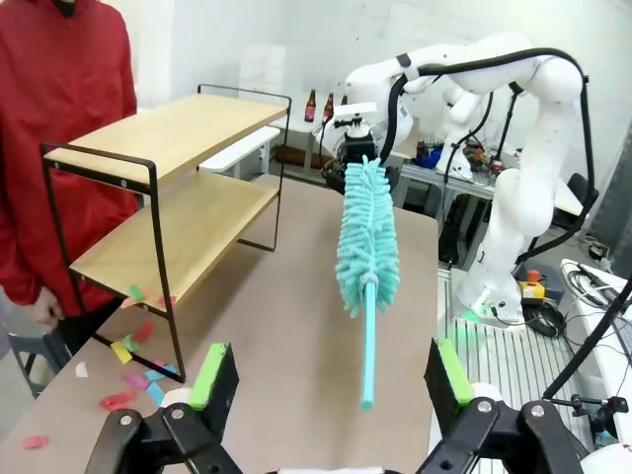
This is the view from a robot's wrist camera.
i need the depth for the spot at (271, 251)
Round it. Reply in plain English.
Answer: The distance between the lens and the spot at (271, 251) is 0.84 m.
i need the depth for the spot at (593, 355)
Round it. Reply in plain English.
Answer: The distance between the lens and the spot at (593, 355) is 0.76 m.
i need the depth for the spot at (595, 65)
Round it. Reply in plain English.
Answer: The distance between the lens and the spot at (595, 65) is 2.53 m.
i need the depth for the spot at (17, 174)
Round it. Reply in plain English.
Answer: The distance between the lens and the spot at (17, 174) is 0.47 m.
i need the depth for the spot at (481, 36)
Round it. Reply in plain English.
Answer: The distance between the lens and the spot at (481, 36) is 2.76 m.
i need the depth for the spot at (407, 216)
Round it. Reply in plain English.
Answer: The distance between the lens and the spot at (407, 216) is 1.09 m.
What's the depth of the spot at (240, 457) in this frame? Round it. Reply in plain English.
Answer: The camera's distance to the spot at (240, 457) comes out to 0.43 m.
